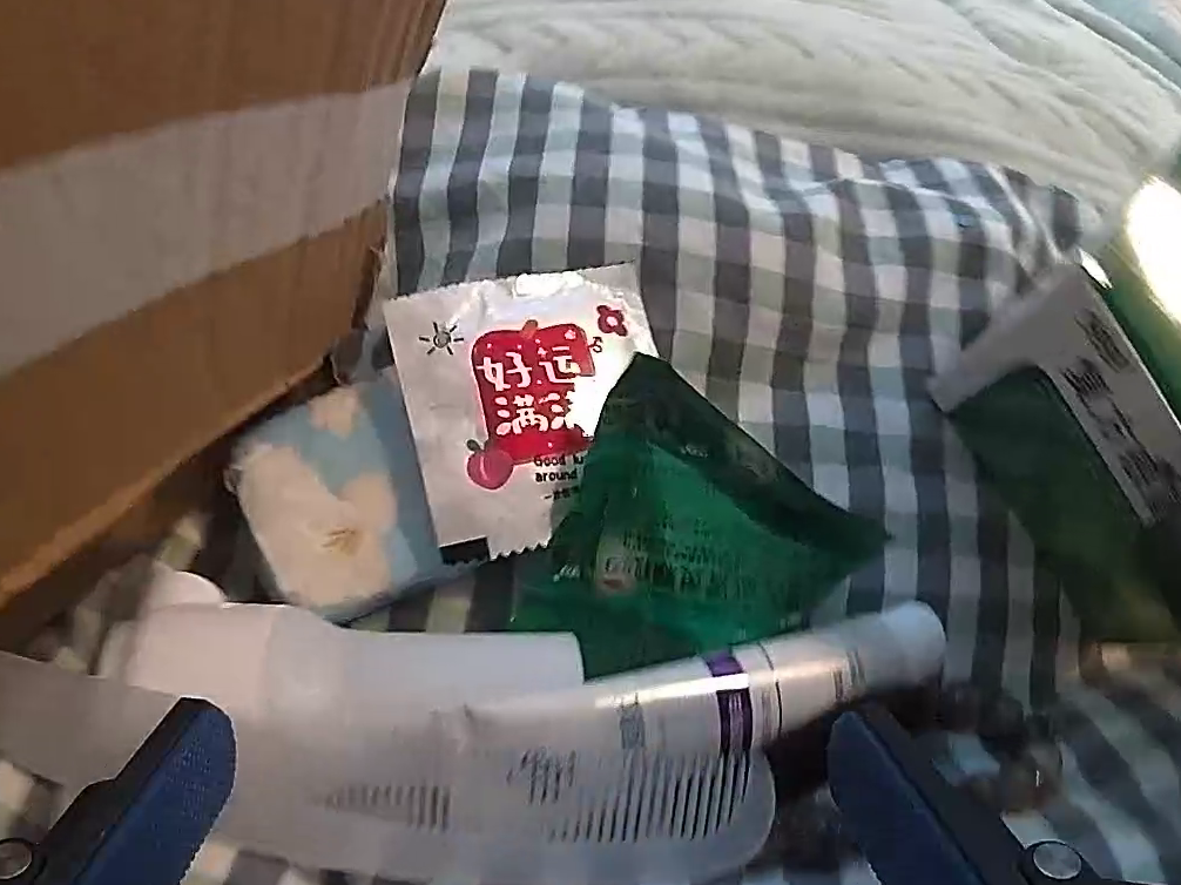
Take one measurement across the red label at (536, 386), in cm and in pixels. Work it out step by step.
Real span ~ 3.2 cm
Edges: (525, 324), (551, 461)
Span in pixels = sqrt((551 - 525)**2 + (461 - 324)**2) = 139 px
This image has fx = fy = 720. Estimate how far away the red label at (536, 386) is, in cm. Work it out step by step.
Distance from the camera = focal length * real span / span in pixels = 720 * 3.2 / 139 = 16.6 cm
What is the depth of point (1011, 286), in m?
0.165
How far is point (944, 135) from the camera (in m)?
0.196
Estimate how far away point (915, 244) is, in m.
0.169
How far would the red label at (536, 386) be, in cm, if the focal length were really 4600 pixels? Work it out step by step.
Distance from the camera = focal length * real span / span in pixels = 4600 * 3.2 / 139 = 105.9 cm
